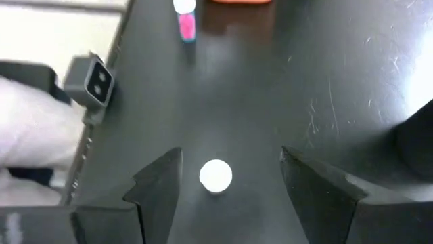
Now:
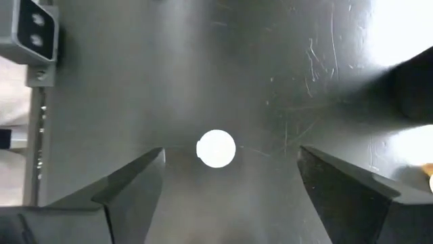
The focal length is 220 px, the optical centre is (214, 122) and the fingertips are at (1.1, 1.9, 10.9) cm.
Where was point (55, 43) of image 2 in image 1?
[109, 93]
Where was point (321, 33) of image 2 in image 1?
[320, 95]
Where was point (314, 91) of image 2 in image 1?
[314, 141]
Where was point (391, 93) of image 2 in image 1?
[394, 148]
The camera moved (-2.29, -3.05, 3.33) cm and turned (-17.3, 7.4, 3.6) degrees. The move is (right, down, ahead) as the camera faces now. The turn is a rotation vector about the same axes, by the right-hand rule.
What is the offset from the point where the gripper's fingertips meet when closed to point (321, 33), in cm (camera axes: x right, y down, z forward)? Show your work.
Same point in image 1: (320, 95)
Lens distortion: small
Without the rotation = (320, 95) rotated by (17.3, -7.4, -3.6) degrees = (290, 20)
Parallax in x = 290 - 321 = -31 px
Pixels from centre = 290 - 214 = 76 px
Depth = (focal length * move right - pixels from centre * move ahead) / parallax = (220 * (-2.29) - 76 * 3.33) / (-31) = (-503.8 - 253.08) / (-31) = -756.88 / (-31) = 24.4 cm
Right of the camera = (x - centre x) * depth / focal length = (321 - 214) * 24.4 / 220 = 11.9 cm
Down from the camera = (y - centre y) * depth / focal length = (33 - 122) * 24.4 / 220 = -9.9 cm
Offset = (right, down, depth) - fingertips = (11.9, -9.9, 24.4) - (1.1, 1.9, 10.9) = (10.8, -11.8, 13.5) cm
Between the fingers? no
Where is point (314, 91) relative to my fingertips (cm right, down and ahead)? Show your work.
Same point in image 1: (314, 141)
Lens distortion: small
Without the rotation = (314, 141) rotated by (17.3, -7.4, -3.6) degrees = (282, 69)
Parallax in x = 282 - 314 = -32 px
Pixels from centre = 282 - 214 = 68 px
Depth = (focal length * move right - pixels from centre * move ahead) / parallax = (220 * (-2.29) - 68 * 3.33) / (-32) = (-503.8 - 226.44) / (-32) = -730.24 / (-32) = 22.8 cm
Right of the camera: about 10.5 cm
Down from the camera: about -3.1 cm
Offset = (right, down, depth) - fingertips = (10.5, -3.1, 22.8) - (1.1, 1.9, 10.9) = (9.4, -5.0, 11.9) cm
Between the fingers? no
